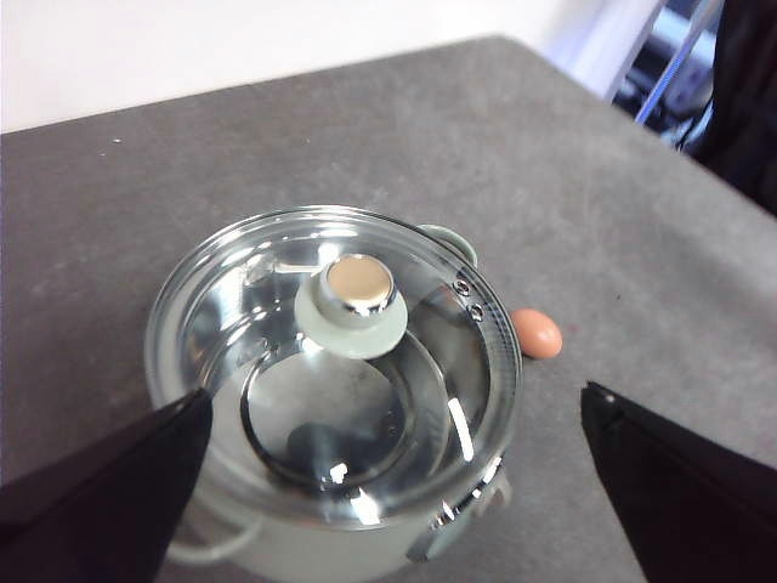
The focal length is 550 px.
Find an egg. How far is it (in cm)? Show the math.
Pixel: (540, 339)
Opposite edges: (530, 309), (546, 357)
Apparent span = sqrt((546 - 530)^2 + (357 - 309)^2) = 51 px
Real span: about 5.0 cm
Distance = focal length * real span / apparent span = 550 * 5.0 / 51 = 53.9 cm
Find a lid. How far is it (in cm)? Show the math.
Pixel: (352, 351)
Opposite edges: (147, 333), (514, 397)
Apparent span = sqrt((514 - 147)^2 + (397 - 333)^2) = 373 px
Real span: about 23.6 cm
Distance = focal length * real span / apparent span = 550 * 23.6 / 373 = 34.8 cm
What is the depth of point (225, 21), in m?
0.679
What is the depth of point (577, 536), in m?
0.449
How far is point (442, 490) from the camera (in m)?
0.313
